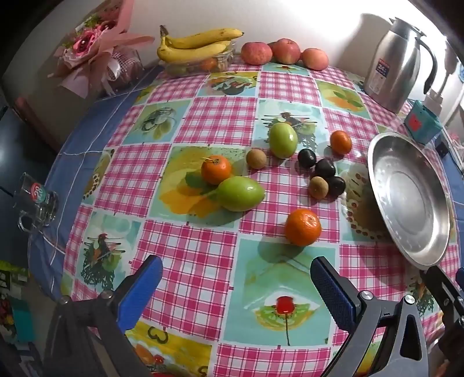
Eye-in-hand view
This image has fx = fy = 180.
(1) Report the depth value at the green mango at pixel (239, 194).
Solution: 182 mm.
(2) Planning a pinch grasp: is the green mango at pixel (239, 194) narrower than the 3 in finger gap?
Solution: Yes.
